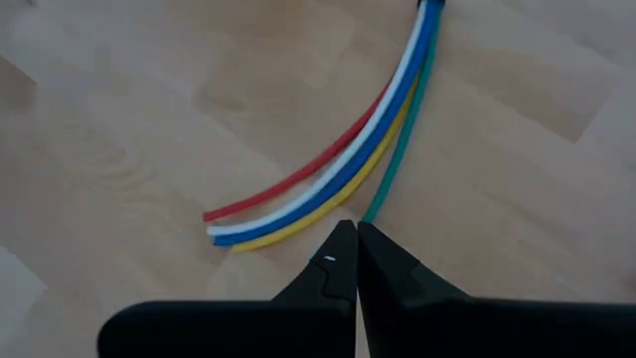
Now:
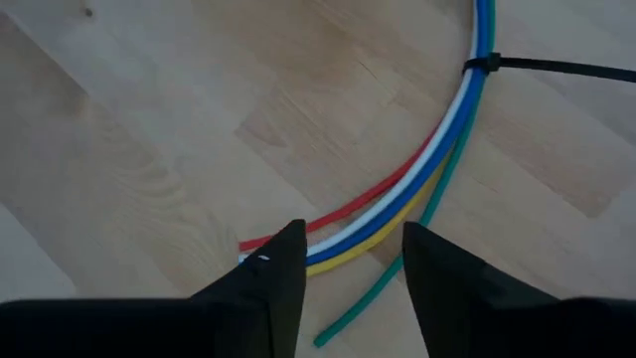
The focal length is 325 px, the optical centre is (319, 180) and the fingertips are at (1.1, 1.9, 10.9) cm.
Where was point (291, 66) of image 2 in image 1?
[242, 28]
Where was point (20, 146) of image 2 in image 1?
out of view
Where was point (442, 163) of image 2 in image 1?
[406, 104]
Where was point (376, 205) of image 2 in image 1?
[341, 156]
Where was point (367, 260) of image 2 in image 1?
[339, 214]
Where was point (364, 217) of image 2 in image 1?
[329, 173]
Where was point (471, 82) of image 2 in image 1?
[426, 15]
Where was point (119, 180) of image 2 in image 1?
[78, 168]
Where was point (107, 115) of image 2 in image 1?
[59, 104]
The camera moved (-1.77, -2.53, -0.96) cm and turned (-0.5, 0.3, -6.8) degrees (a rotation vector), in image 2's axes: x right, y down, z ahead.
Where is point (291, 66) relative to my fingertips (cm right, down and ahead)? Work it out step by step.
In image 1: (242, 28)
Lens distortion: small
With the camera's turn undone = (242, 28) rotated by (0.5, -0.3, 6.8) degrees = (259, 16)
Shift in y = 16 - 66 = -50 px
Pixels from centre = 16 - 180 = -164 px
Depth = (focal length × move down - pixels from centre × move ahead) / shift = (325 × (-2.53) - (-164) × (-0.96)) / (-50) = (-822.25 - 157.44) / (-50) = -979.69 / (-50) = 19.6 cm
Right of the camera = (x - centre x) × depth / focal length = (291 - 319) × 19.6 / 325 = -1.7 cm
Down from the camera = (y - centre y) × depth / focal length = (66 - 180) × 19.6 / 325 = -6.9 cm
From the fingertips = (right, down, depth) - fingertips = (-1.7, -6.9, 19.6) - (1.1, 1.9, 10.9) = (-2.8, -8.8, 8.7) cm
Would closing now pinch that exact spot? no
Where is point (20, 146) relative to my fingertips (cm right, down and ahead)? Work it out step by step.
In image 1: out of view, so can't triangulate
Depth by eye ≈ 20.3 cm
Right of the camera ≈ -19.0 cm
Down from the camera ≈ -2.1 cm
From the fingertips = (right, down, depth) - fingertips = (-19.0, -2.1, 20.3) - (1.1, 1.9, 10.9) = (-20.1, -4.0, 9.4) cm
Would closing now pinch that exact spot? no
